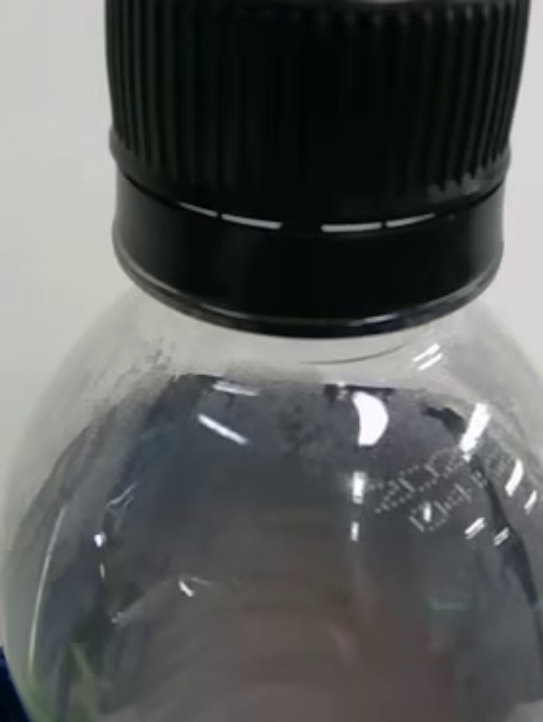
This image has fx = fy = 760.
The range from the camera to the point at 85,230 is 32.7 centimeters.
The real-world distance between the point at 85,230 and the point at 97,255 is approximately 1.2 centimeters.
The distance from the point at 58,41 to the point at 26,180 is 5.7 centimeters.
From the lens, the point at 82,186 is about 32.3 centimeters away.
The distance between the lens and the point at 97,255 is 33.1 centimeters.
The camera sees the point at 39,219 at a depth of 32.2 centimeters.
